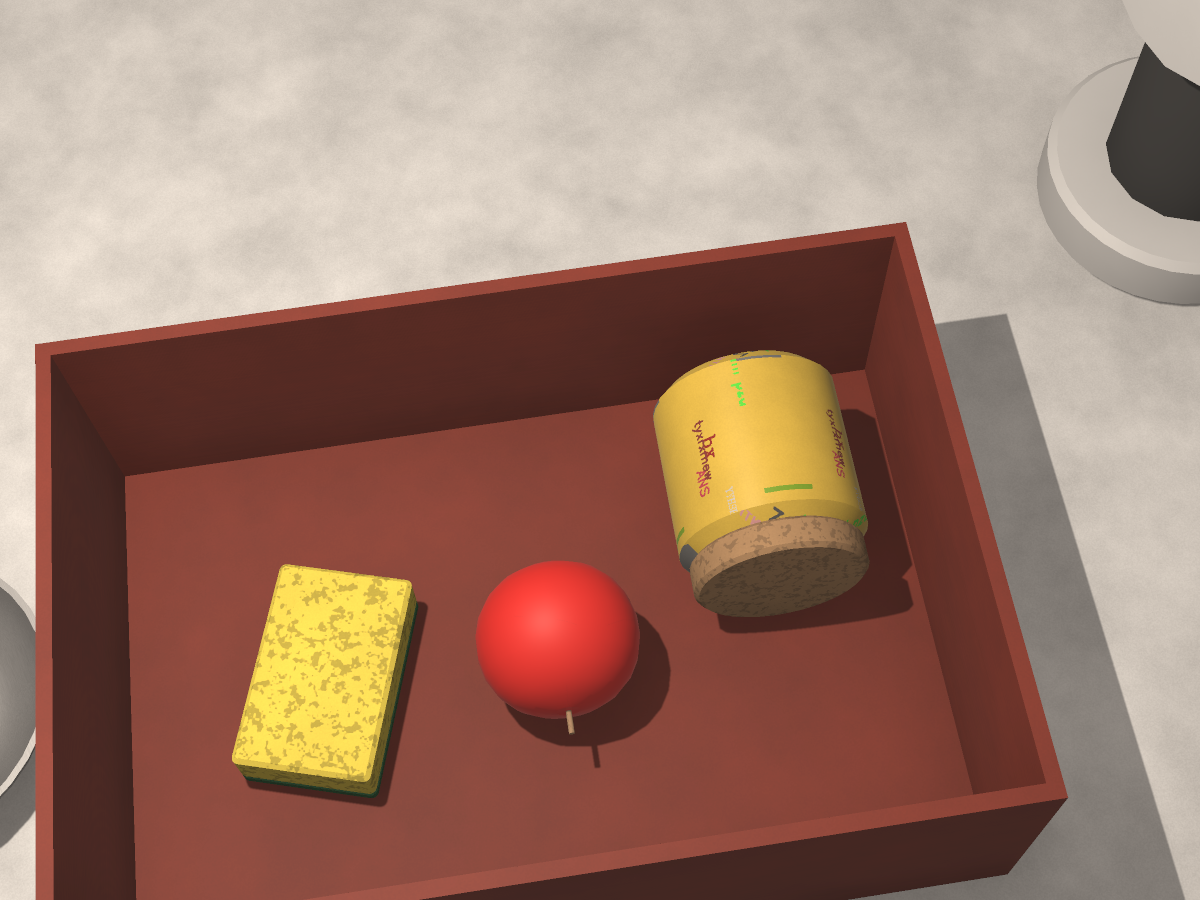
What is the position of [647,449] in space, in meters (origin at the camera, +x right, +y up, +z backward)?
(0.023, 0.000, -0.837)

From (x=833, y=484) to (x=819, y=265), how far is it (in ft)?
0.325

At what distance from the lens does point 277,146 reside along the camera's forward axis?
0.929 m

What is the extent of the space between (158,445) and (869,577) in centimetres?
34.1

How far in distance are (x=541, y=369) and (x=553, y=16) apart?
0.855 ft

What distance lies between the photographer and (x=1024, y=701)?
0.652 meters

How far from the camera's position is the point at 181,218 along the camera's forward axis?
0.909 m

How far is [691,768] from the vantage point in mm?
764

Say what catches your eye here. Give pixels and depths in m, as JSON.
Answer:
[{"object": "sponge", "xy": [327, 681], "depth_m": 0.757}]

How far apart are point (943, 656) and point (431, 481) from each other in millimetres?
255

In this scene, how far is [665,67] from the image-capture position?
948 mm

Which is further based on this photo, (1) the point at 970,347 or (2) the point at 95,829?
(1) the point at 970,347

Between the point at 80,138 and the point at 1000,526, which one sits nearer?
the point at 1000,526

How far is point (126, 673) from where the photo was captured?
78.4 cm

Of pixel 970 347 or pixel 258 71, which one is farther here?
pixel 258 71

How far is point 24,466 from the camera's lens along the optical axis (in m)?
0.844

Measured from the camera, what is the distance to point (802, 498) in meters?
0.730

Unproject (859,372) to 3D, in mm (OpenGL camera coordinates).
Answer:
(129, 38, -853)
